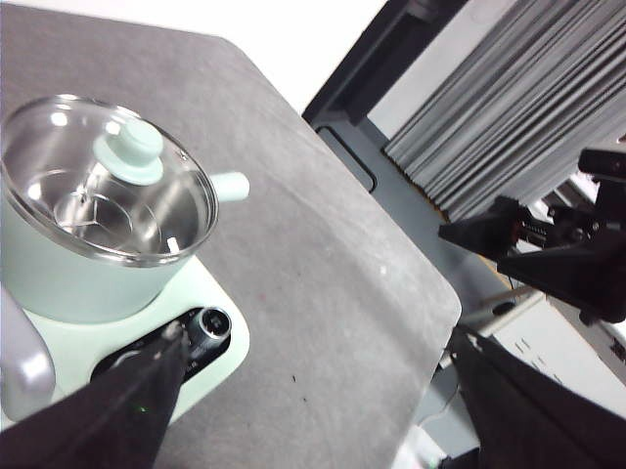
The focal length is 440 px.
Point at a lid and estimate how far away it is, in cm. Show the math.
Position in the image: (94, 175)
Opposite edges: (63, 245), (144, 120)
Apparent size = sqrt((144 - 63)^2 + (245 - 120)^2) = 149 px
Actual size ≈ 10.2 cm
Distance from the camera = focal length * actual size / apparent size = 440 * 10.2 / 149 = 30.1 cm
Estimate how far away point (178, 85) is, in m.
0.733
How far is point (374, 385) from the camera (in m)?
0.584
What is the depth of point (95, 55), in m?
0.643
